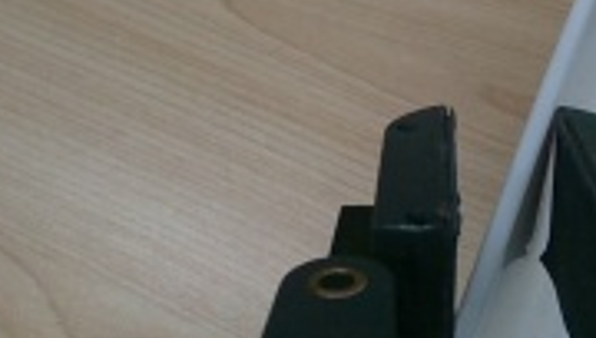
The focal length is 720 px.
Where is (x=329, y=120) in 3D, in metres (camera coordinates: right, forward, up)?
(0.010, 0.214, 0.014)

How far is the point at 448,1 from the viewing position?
0.741 ft

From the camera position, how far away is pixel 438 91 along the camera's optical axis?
21.2 cm

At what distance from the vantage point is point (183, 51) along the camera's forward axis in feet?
0.766

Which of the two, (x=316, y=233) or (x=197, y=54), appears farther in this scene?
(x=197, y=54)

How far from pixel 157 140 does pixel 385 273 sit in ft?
0.514

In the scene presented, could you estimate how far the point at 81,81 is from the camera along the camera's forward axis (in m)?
0.235

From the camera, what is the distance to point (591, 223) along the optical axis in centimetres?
7.8

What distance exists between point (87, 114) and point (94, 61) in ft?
0.064

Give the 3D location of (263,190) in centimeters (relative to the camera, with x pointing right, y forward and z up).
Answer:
(-0.9, 20.7, -0.6)

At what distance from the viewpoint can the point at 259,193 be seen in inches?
8.14

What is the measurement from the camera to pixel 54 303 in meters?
0.203

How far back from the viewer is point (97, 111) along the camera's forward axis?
22.9 cm

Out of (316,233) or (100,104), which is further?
(100,104)

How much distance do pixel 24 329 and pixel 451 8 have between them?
15.0cm

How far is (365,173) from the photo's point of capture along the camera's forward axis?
20.4cm

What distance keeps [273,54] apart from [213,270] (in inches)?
2.74

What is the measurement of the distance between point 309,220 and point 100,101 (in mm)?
76

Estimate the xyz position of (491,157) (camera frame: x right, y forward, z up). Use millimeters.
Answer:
(55, 199, 3)
